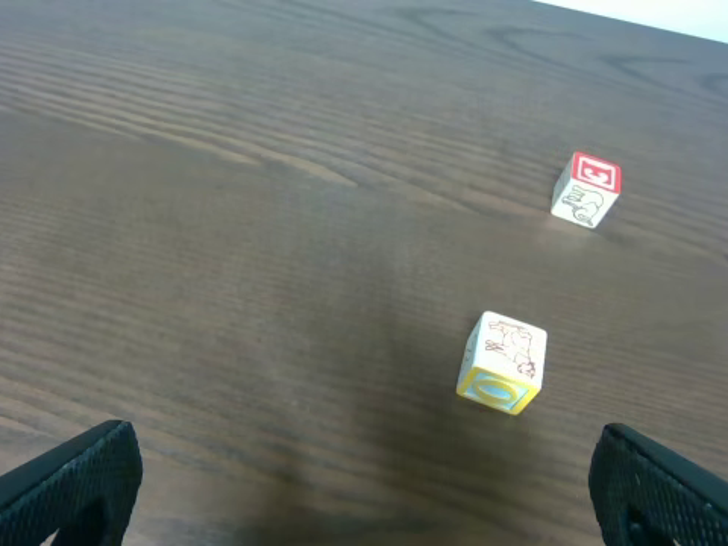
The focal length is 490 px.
nearer the camera, the spot at (228,62) or the spot at (385,181) - the spot at (385,181)
farther item, the spot at (337,88) vs the spot at (598,348) - the spot at (337,88)
the spot at (260,166) to the spot at (385,181) straight line - 7.9 centimetres
true distance the spot at (337,88) to the spot at (114,211) - 18.7 centimetres
lens-to-spot at (260,166) distance - 30.5 centimetres
3D distance between the spot at (228,62) and the spot at (598,348) - 32.1 centimetres
the spot at (657,270) distance from viewpoint - 29.9 centimetres
